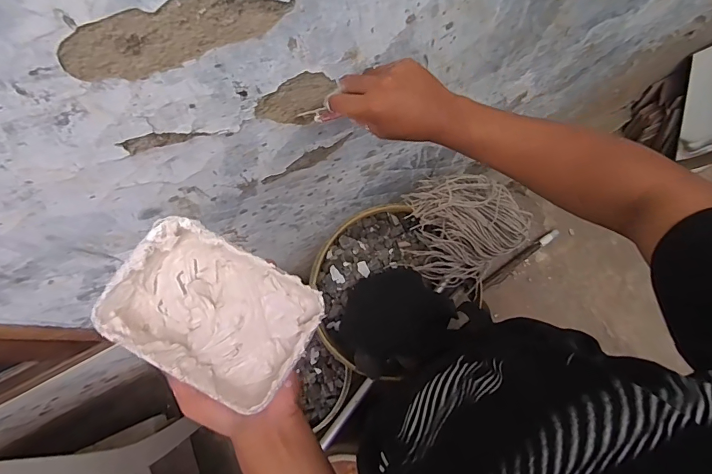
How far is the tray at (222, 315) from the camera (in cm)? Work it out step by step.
Endpoints: (121, 264), (297, 363)
Actual size ≈ 17.8 cm
Apparent size = √((297 − 121)² + (363 − 264)²) = 202 px
Focal length ≈ 430 px
Depth = focal length × actual size ÷ apparent size = 430 × 17.8 ÷ 202 = 37.9 cm
